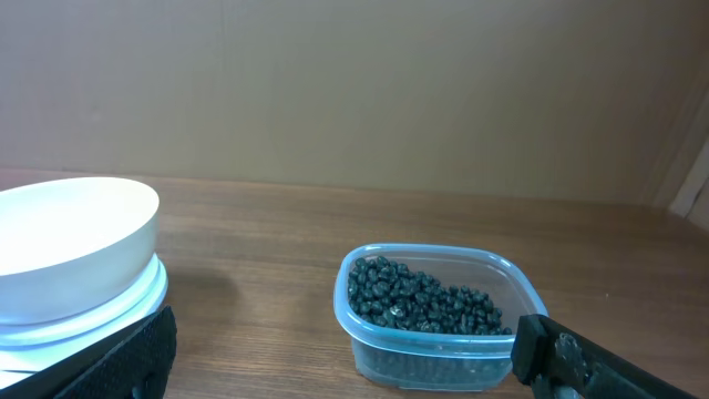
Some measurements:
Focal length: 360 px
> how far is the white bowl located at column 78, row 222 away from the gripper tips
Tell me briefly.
approx 39.2 cm
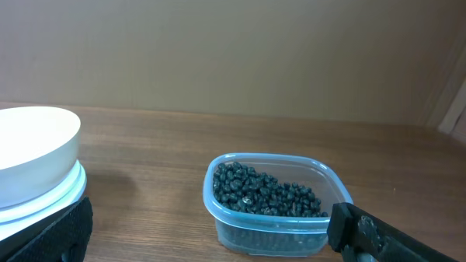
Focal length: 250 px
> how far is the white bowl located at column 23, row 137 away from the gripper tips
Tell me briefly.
approx 39.2 cm
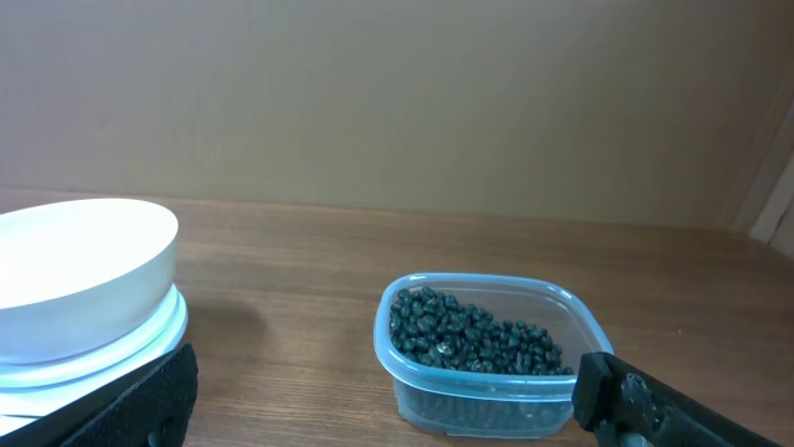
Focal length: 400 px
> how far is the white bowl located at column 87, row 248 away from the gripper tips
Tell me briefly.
approx 39.2 cm
